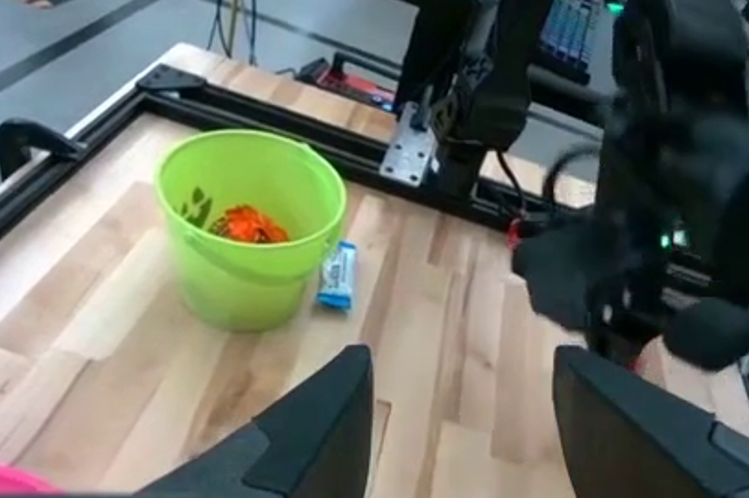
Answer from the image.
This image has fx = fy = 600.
| the green cup along-axis offset from the fingertips | 40cm |
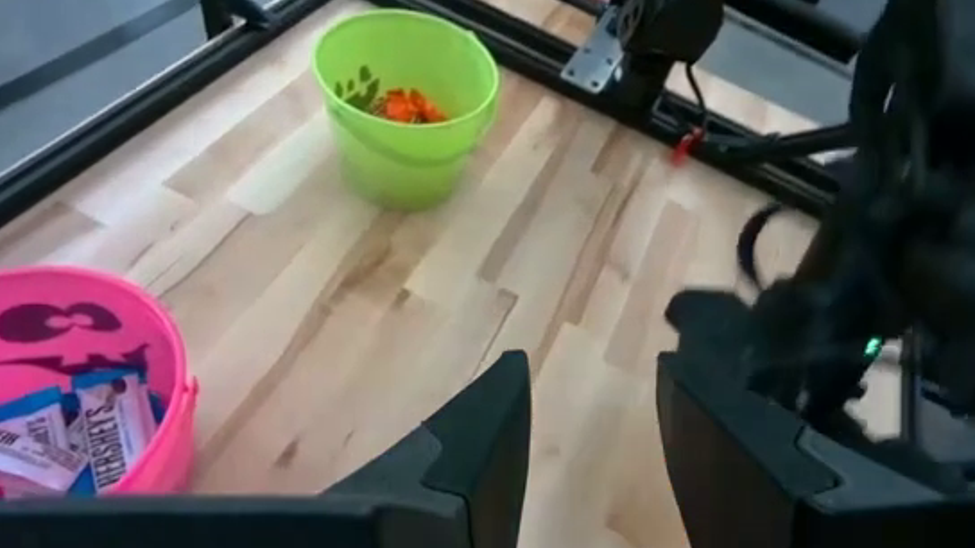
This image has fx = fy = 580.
| the blue-and-white bars near 63,423 along-axis offset from the fingertips | 19cm |
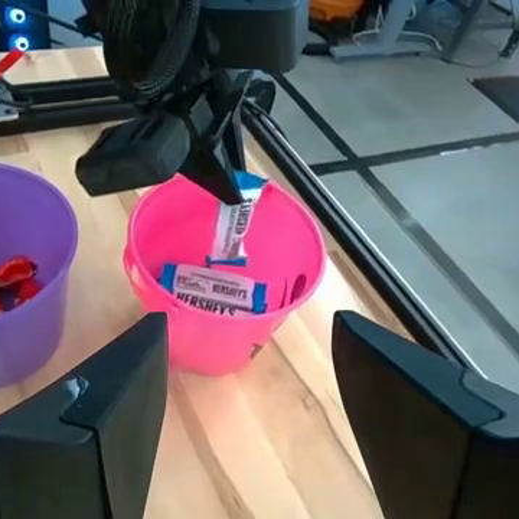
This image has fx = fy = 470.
| the blue-and-white candy bar near 234,227 along-axis offset from the fingertips | 26cm |
